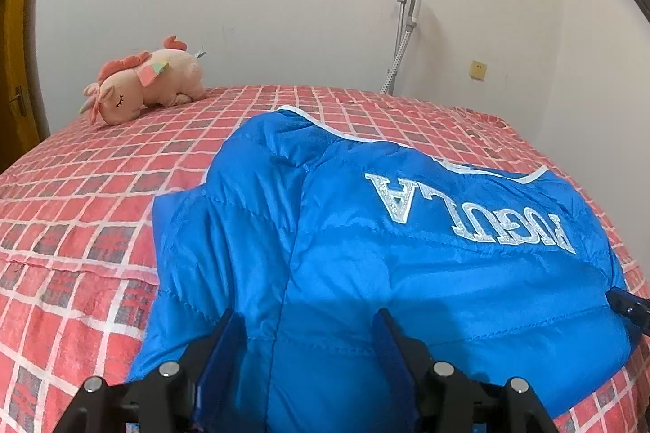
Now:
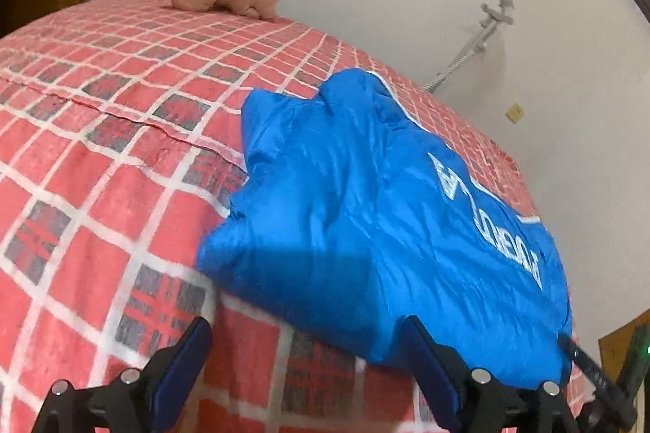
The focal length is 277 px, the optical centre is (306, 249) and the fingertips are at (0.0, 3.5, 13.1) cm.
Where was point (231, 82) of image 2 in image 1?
[156, 189]
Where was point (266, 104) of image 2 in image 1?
[166, 213]
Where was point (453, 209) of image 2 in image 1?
[410, 236]
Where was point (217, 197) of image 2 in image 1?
[145, 331]
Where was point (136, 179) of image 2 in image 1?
[79, 332]
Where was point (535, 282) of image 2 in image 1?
[564, 253]
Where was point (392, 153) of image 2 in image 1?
[309, 206]
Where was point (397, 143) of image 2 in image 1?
[318, 186]
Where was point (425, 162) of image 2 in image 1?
[361, 191]
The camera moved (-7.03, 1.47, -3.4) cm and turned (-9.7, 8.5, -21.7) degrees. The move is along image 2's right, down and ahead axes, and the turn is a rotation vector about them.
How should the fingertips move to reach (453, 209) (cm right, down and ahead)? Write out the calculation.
Match in image 1: (410, 236)
Lens distortion: too large to triangulate
Depth ~ 18.3 cm
Right of the camera ~ 10.9 cm
Down from the camera ~ -2.9 cm
Offset = (right, down, depth) - fingertips = (10.9, -2.9, 18.3) - (0.0, 3.5, 13.1) = (10.9, -6.4, 5.2) cm
Between the fingers? no
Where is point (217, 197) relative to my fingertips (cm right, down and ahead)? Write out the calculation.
Match in image 1: (145, 331)
Lens distortion: too large to triangulate
Depth ~ 16.4 cm
Right of the camera ~ -5.6 cm
Down from the camera ~ -3.2 cm
Offset = (right, down, depth) - fingertips = (-5.6, -3.2, 16.4) - (0.0, 3.5, 13.1) = (-5.6, -6.7, 3.3) cm
Between the fingers? no
